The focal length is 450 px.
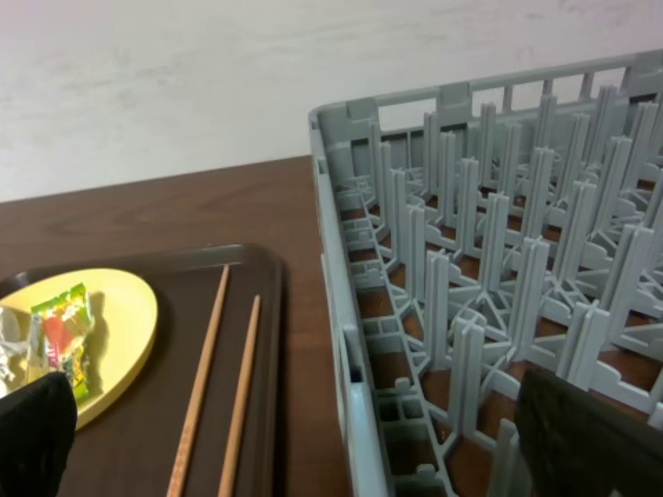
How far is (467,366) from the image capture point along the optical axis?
0.217 meters

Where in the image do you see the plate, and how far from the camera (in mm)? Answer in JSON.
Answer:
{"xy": [118, 311], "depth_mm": 364}

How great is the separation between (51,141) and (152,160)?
0.136 meters

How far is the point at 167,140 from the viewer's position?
57.7cm

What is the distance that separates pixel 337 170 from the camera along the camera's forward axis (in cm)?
47.7

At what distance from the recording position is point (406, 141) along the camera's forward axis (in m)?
0.470

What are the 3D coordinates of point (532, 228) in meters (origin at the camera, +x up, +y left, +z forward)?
(0.016, -0.159, 0.376)

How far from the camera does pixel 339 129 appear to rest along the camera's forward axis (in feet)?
1.509

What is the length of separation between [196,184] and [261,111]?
127mm

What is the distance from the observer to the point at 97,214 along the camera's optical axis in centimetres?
53.8

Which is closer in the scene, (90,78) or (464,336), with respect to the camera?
(464,336)

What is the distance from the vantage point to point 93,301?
37.3cm

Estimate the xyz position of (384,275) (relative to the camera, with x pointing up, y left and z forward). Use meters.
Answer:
(-0.021, -0.040, 0.357)

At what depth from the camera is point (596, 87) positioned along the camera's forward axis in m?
0.528

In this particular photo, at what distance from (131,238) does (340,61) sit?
0.323 m

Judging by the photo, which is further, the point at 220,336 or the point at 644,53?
the point at 644,53

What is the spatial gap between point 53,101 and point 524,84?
56.7cm

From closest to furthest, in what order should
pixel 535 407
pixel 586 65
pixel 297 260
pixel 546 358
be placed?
1. pixel 535 407
2. pixel 546 358
3. pixel 297 260
4. pixel 586 65
